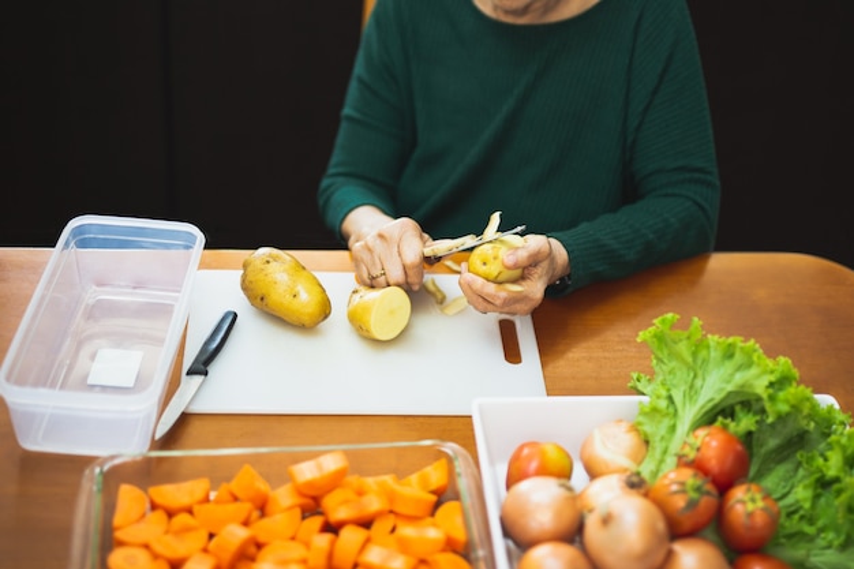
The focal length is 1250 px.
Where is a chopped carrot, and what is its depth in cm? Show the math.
Position in the image: (221, 515)
Edge pixels: (193, 515), (253, 509)
Span in pixels = sqrt((253 - 193)^2 + (515 - 509)^2) = 60 px
Physical span ≈ 5.7 cm
Distance = focal length * physical span / span in pixels = 1250 * 5.7 / 60 = 118.8 cm
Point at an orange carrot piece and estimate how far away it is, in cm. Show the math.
Position in the image: (180, 494)
Edge pixels: (149, 498), (209, 489)
Span in pixels = sqrt((209 - 149)^2 + (498 - 489)^2) = 61 px
Physical span ≈ 5.8 cm
Distance = focal length * physical span / span in pixels = 1250 * 5.8 / 61 = 118.9 cm
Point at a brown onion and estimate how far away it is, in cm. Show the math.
Position in the image: (610, 489)
Edge pixels: (579, 498), (644, 479)
Span in pixels = sqrt((644 - 579)^2 + (498 - 479)^2) = 68 px
Physical span ≈ 6.3 cm
Distance = focal length * physical span / span in pixels = 1250 * 6.3 / 68 = 115.8 cm
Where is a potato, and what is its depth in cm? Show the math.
Position in the image: (284, 288)
Edge pixels: (244, 259), (328, 317)
Span in pixels = sqrt((328 - 244)^2 + (317 - 259)^2) = 102 px
Physical span ≈ 11.9 cm
Distance = focal length * physical span / span in pixels = 1250 * 11.9 / 102 = 145.8 cm
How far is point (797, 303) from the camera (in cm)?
162.3
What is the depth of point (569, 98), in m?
1.775
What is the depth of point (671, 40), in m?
1.731
